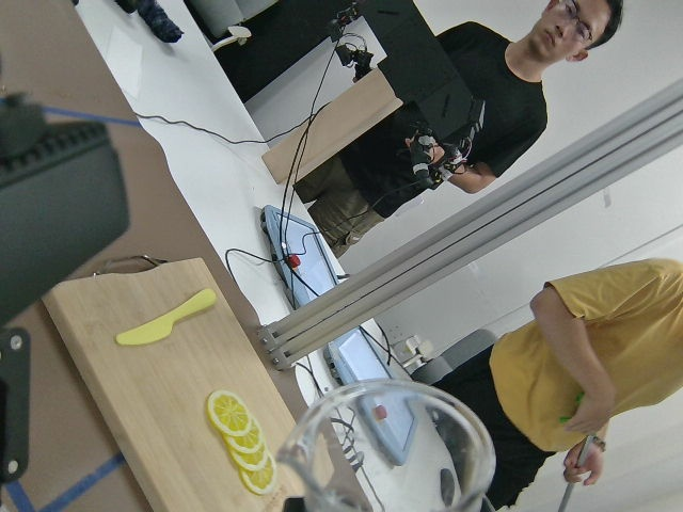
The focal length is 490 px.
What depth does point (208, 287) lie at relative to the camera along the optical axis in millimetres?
646

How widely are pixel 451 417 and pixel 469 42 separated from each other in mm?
1636

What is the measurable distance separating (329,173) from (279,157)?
0.358 meters

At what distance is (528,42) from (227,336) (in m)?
1.348

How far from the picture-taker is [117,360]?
474 millimetres

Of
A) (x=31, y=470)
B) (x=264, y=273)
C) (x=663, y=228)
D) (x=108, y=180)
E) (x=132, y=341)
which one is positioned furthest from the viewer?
(x=663, y=228)

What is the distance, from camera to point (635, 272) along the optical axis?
4.049 feet

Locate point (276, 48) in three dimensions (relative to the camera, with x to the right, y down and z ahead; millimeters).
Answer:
(-332, -1040, 2490)

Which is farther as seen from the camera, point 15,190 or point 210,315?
point 210,315

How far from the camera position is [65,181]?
0.117m

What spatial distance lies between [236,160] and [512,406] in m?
1.031

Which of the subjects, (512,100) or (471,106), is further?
(512,100)

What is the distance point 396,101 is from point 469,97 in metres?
0.183

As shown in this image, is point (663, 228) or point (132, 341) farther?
point (663, 228)

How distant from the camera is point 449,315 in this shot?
2.563 m

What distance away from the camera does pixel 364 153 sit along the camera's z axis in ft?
5.248

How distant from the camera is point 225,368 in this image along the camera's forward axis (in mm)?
594

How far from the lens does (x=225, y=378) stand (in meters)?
0.587

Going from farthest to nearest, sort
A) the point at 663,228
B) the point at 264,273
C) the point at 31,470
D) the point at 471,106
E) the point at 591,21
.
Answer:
1. the point at 663,228
2. the point at 591,21
3. the point at 471,106
4. the point at 264,273
5. the point at 31,470

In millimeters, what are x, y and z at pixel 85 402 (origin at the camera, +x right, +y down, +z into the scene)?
(-231, 134, 443)

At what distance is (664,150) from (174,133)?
34.26 inches

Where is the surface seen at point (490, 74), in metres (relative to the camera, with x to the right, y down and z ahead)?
(0.457, -0.559, 1.528)

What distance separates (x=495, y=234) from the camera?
58.7cm
